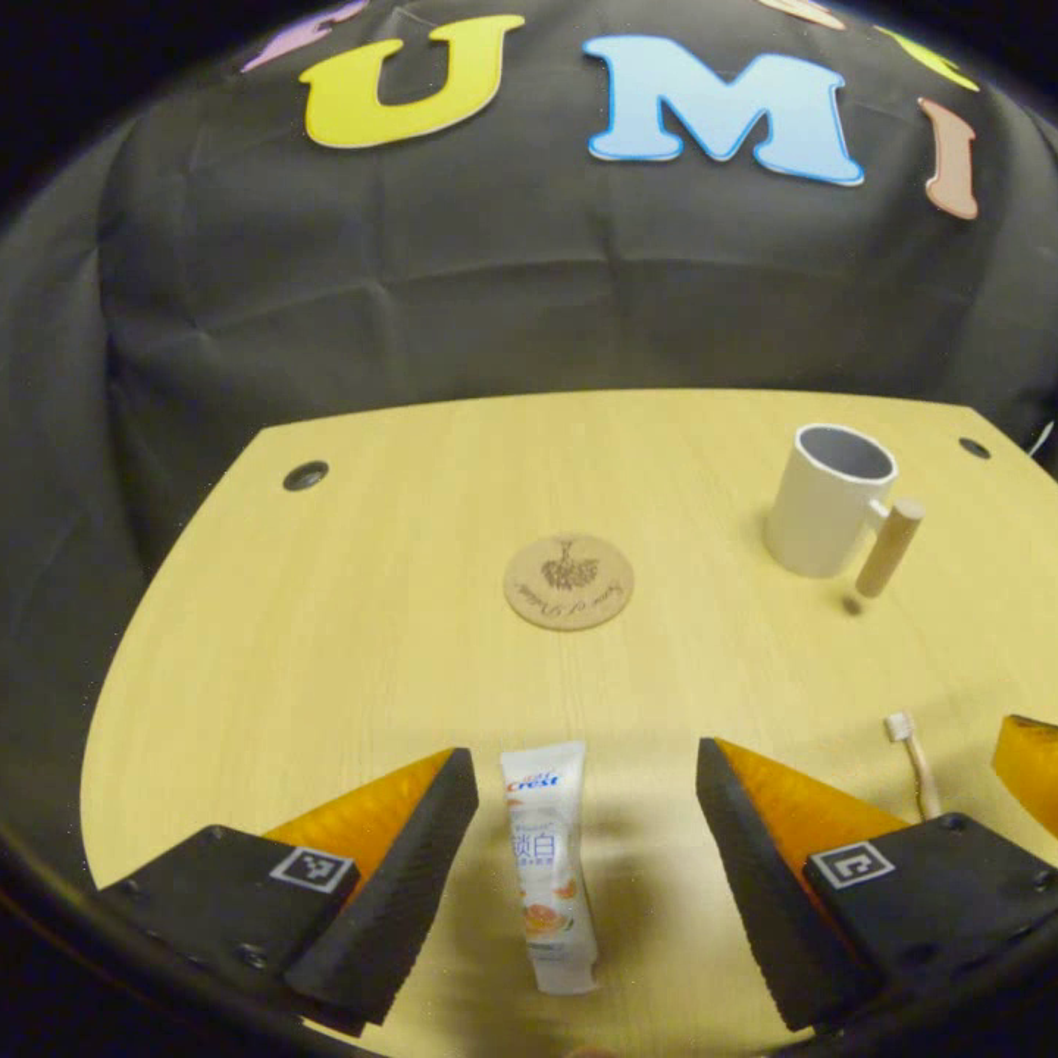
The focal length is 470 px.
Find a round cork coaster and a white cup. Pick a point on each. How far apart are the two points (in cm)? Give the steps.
Round cork coaster: at (569, 570), depth ≈ 38.7 cm
White cup: at (838, 475), depth ≈ 30.3 cm
Offset across the image ≈ 21.3 cm
Depth offset = 38.7 - 30.3 = 8.4 cm
Distance = sqrt(offset across the image^2 + depth offset^2) = sqrt(21.3^2 + 8.4^2) = 22.9 cm
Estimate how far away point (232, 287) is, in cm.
53.8
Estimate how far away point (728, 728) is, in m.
0.266
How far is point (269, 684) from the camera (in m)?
0.288
